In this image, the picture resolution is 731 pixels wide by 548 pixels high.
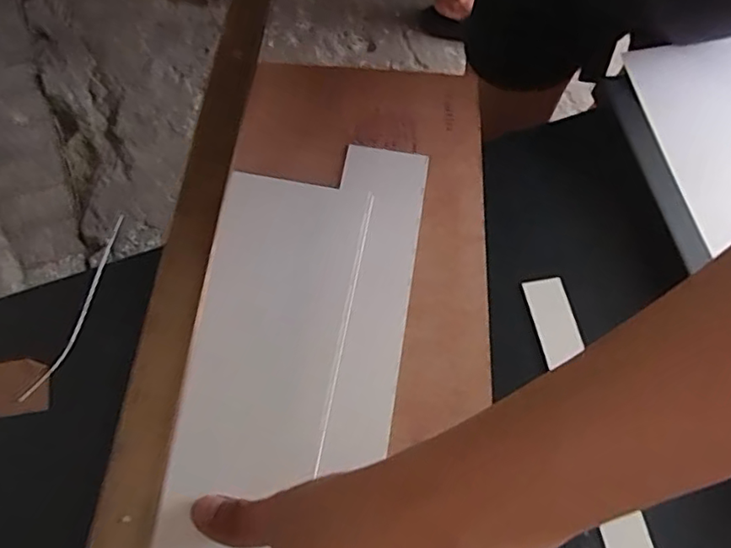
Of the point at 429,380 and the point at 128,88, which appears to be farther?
the point at 128,88

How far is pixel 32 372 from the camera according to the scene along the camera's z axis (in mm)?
327

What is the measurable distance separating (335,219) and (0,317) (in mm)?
206

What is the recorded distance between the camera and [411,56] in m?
1.387

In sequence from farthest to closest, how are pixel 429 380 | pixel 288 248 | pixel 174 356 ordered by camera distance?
pixel 288 248, pixel 429 380, pixel 174 356

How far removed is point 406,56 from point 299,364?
3.999 feet

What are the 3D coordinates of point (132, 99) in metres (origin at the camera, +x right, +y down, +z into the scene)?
(-0.537, -0.403, 1.331)

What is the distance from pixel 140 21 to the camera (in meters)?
1.413

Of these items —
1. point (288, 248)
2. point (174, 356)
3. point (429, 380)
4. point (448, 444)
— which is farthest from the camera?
point (288, 248)

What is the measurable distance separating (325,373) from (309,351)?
0.053 feet

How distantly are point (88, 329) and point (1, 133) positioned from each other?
3.884ft

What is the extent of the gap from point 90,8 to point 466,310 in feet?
4.879

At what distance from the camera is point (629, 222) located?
37.1 centimetres

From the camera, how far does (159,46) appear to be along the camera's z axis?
4.562 feet

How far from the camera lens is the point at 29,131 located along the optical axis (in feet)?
4.226

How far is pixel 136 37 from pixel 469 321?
136.2 centimetres

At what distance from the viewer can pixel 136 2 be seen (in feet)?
4.729

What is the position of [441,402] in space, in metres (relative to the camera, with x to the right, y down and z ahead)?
(0.043, 0.072, 0.320)

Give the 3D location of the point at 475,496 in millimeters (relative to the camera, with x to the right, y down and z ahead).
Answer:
(40, 80, 206)

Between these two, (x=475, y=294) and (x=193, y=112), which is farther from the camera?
(x=193, y=112)

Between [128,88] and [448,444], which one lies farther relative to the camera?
[128,88]

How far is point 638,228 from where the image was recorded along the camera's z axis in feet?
1.210

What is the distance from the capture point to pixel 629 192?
379mm
